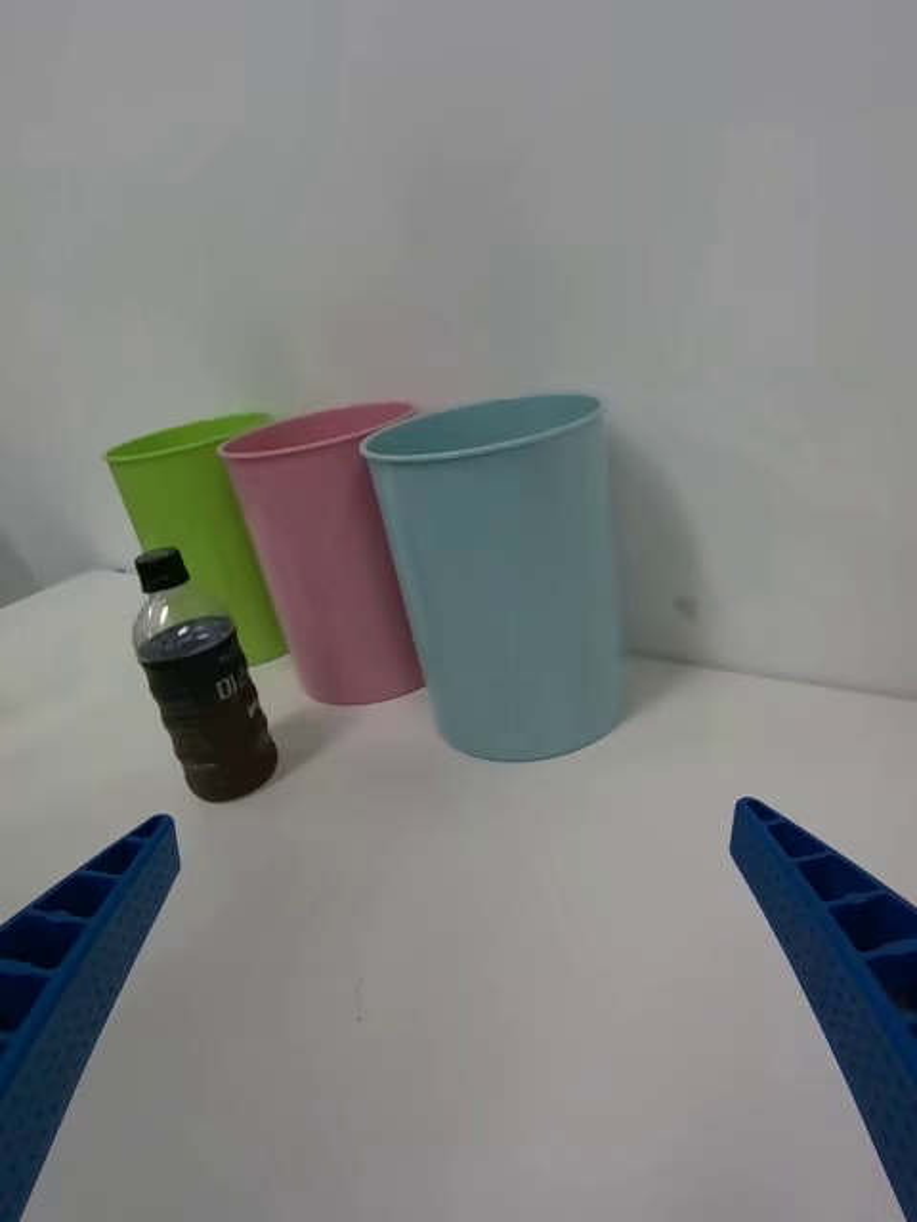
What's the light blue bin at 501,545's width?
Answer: 139 mm
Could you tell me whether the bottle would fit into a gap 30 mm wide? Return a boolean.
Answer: false
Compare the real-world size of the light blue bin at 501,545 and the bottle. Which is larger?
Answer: the light blue bin
